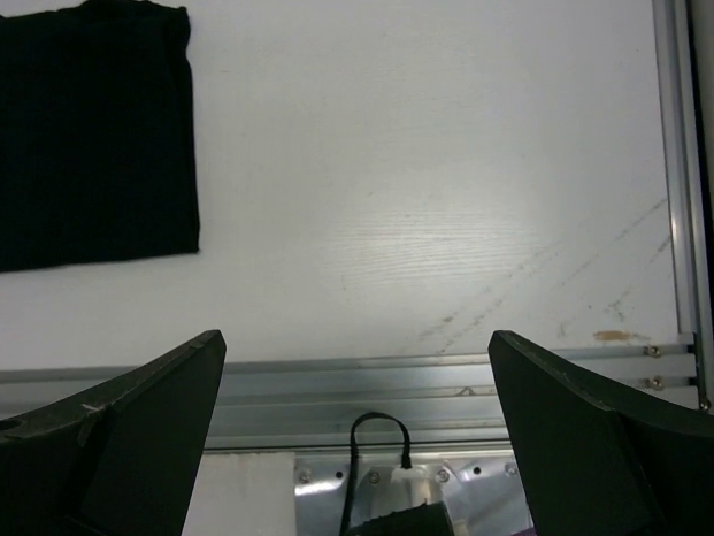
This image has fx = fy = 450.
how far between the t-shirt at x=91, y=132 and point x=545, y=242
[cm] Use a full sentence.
The direct distance between the t-shirt at x=91, y=132 and point x=545, y=242 works out to 43.0 cm.

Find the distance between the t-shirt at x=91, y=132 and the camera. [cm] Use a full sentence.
The estimated depth of the t-shirt at x=91, y=132 from the camera is 42.3 cm.

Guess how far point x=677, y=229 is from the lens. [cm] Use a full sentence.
Measured from the camera, point x=677, y=229 is 40.5 cm away.

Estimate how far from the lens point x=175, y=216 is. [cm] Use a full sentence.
Point x=175, y=216 lies at roughly 41.7 cm from the camera.

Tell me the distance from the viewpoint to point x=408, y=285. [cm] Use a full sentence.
Point x=408, y=285 sits 41.0 cm from the camera.

